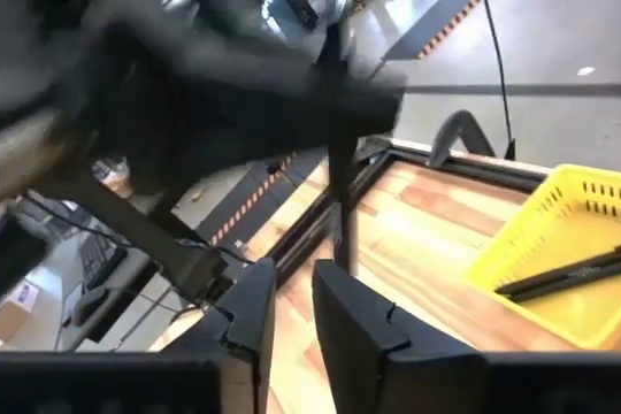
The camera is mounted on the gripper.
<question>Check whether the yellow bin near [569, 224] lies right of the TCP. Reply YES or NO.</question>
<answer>YES</answer>
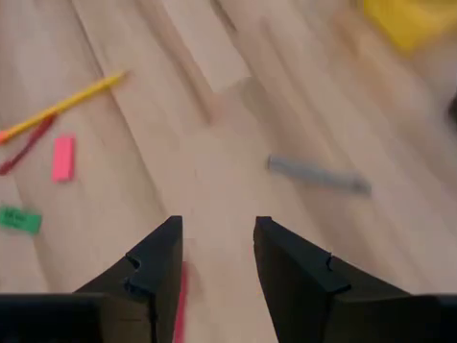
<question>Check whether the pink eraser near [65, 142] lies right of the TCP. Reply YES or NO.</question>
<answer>NO</answer>
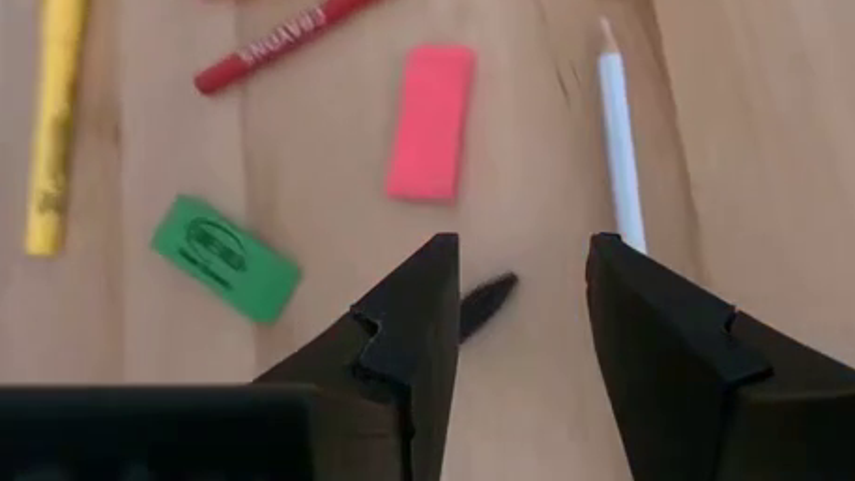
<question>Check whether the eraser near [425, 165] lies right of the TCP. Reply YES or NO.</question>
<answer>NO</answer>
